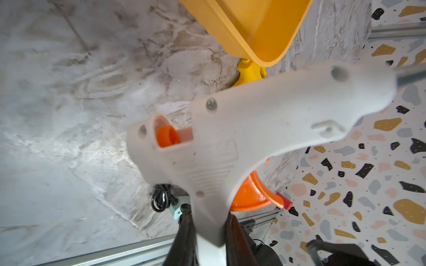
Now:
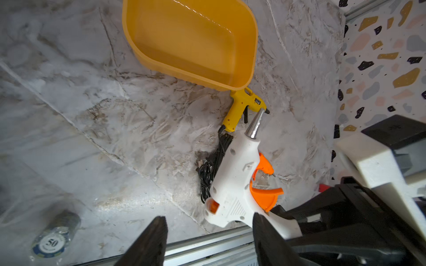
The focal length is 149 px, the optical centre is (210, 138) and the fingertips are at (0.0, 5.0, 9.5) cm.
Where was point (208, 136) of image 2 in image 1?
[187, 117]
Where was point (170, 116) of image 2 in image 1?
[131, 59]
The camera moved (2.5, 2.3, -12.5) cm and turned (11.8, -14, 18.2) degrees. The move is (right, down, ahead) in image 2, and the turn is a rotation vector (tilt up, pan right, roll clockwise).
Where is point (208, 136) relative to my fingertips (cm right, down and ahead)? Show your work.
Match in image 1: (187, 117)
Lens distortion: small
Corrected for the turn = (187, 117) rotated by (-11.8, 14, -18.2) degrees = (223, 150)
Disparity in x = 223 - 208 = 15 px
Pixels from centre = 223 - 210 = 13 px
Depth = (focal length * move right - pixels from centre * move ahead) / disparity = (149 * 2.5 - 13 * (-12.5)) / 15 = (372.5 - (-162.5)) / 15 = 535 / 15 = 35.7 cm
Right of the camera ≈ -0.5 cm
Down from the camera ≈ -0.3 cm
From the fingertips = (right, down, depth) - fingertips = (-0.5, -0.3, 35.7) - (0.0, 5.0, 9.5) = (-0.5, -5.3, 26.2) cm
If I closed now, would that point be between the fingertips? no
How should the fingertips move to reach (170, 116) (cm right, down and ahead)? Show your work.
Match in image 1: (131, 59)
Lens distortion: small
Corrected for the turn = (131, 59) rotated by (-11.8, 14, -18.2) degrees = (163, 118)
Disparity in x = 163 - 170 = -7 px, too small to triangulate
Depth ≈ 31.2 cm
Right of the camera ≈ -8.2 cm
Down from the camera ≈ -4.3 cm
From the fingertips = (right, down, depth) - fingertips = (-8.2, -4.3, 31.2) - (0.0, 5.0, 9.5) = (-8.2, -9.3, 21.7) cm
If I closed now, would that point be between the fingertips? no
